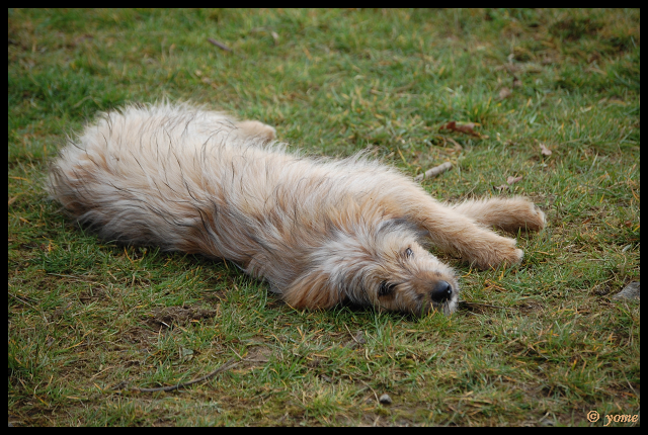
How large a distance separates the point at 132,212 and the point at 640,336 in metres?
3.53

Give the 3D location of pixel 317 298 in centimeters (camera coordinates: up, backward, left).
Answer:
(-52, -374, 4)

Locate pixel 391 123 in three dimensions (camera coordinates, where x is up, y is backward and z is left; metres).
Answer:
(0.91, -5.69, -0.66)

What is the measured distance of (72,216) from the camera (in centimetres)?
494

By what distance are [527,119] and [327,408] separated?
3.72 meters

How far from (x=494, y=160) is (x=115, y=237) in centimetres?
328

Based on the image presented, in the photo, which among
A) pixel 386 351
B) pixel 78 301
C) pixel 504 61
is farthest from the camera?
pixel 504 61

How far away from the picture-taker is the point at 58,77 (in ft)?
22.0

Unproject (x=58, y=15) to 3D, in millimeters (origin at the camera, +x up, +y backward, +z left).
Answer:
(2761, -7965, 3633)

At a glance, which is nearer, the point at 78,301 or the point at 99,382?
the point at 99,382

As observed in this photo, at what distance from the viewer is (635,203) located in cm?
435

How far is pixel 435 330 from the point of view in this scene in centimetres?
349

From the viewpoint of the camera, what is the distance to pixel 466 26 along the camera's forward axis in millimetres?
7023

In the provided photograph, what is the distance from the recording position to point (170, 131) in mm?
5031

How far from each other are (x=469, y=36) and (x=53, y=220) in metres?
4.96

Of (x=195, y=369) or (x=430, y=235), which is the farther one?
(x=430, y=235)

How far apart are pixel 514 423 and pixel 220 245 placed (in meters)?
2.29

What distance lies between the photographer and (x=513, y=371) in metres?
3.11

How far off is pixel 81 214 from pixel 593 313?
3.93m

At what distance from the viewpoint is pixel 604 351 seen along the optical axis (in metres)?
3.12

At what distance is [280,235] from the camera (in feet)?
13.0

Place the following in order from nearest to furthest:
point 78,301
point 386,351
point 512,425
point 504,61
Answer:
point 512,425 → point 386,351 → point 78,301 → point 504,61

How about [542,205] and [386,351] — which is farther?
[542,205]
